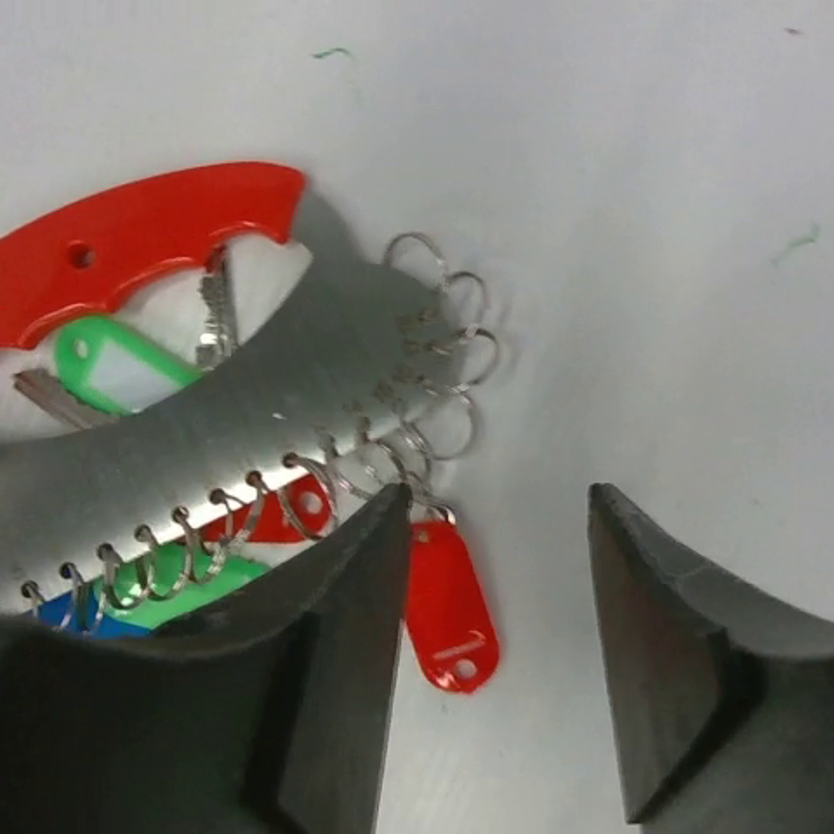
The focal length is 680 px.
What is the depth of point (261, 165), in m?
0.174
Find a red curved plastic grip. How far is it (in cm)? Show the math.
Location: (75, 261)
Edge pixels: (95, 195), (134, 290)
Size in the image = sqrt((134 - 95)^2 + (290 - 195)^2) = 103 px
Real size ≈ 2.6 cm
Depth = focal length * real size / size in the image = 680 * 2.6 / 103 = 17.2 cm
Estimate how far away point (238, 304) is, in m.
0.178
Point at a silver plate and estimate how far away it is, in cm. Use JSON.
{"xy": [35, 503], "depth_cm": 16.5}
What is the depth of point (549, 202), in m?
0.181
